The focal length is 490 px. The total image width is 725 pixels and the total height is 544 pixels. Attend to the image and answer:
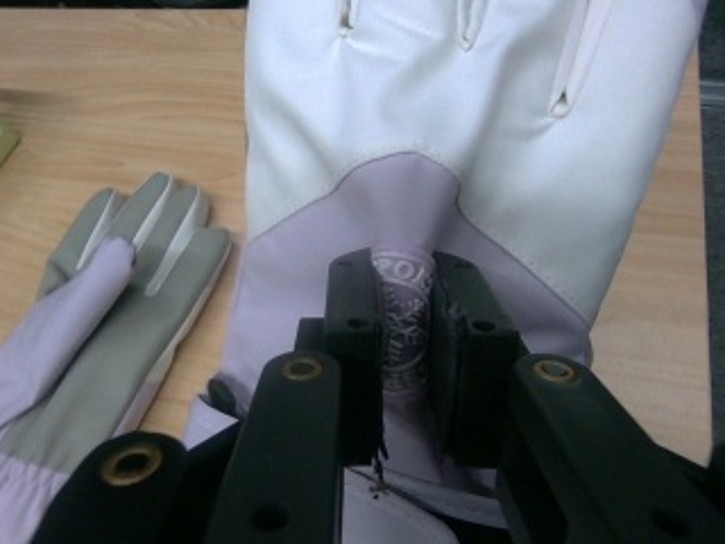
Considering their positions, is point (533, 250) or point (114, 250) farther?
point (114, 250)

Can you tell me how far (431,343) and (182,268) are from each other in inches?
9.07

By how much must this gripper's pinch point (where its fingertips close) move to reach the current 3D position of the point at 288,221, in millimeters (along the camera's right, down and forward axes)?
(-26, -20, 18)

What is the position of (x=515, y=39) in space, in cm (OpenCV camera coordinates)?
(3.1, -4.8, 10.1)

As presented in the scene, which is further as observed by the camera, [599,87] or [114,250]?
[114,250]

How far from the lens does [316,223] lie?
4.91 inches

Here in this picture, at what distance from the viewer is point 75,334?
0.825ft

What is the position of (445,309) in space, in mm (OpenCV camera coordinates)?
(14, 6, 86)

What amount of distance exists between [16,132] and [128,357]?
0.946ft

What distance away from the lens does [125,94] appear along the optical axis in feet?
1.37

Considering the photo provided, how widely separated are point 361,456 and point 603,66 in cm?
9.6

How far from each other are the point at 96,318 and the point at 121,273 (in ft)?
0.09

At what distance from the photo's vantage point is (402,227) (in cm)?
10.7

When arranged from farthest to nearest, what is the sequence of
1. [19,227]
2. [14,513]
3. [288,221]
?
[19,227] > [14,513] > [288,221]

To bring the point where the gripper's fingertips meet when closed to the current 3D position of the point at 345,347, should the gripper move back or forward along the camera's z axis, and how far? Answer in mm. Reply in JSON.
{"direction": "back", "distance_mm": 37}

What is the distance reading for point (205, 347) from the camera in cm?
28.6

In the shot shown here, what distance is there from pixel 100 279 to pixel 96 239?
71 millimetres

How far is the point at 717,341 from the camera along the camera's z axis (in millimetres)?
824

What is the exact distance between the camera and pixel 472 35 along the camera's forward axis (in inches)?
4.04

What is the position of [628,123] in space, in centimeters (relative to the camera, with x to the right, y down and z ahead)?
(5.9, -3.3, 11.0)

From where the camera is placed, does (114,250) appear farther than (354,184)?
Yes

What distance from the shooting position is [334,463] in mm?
54

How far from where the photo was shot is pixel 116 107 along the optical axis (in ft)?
1.35

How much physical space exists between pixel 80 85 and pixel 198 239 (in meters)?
0.25

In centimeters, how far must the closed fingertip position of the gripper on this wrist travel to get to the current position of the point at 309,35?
6.9

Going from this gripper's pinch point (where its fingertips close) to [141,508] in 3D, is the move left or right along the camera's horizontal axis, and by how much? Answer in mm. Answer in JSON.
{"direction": "left", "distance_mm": 29}

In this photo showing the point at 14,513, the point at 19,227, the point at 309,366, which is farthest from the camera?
the point at 19,227
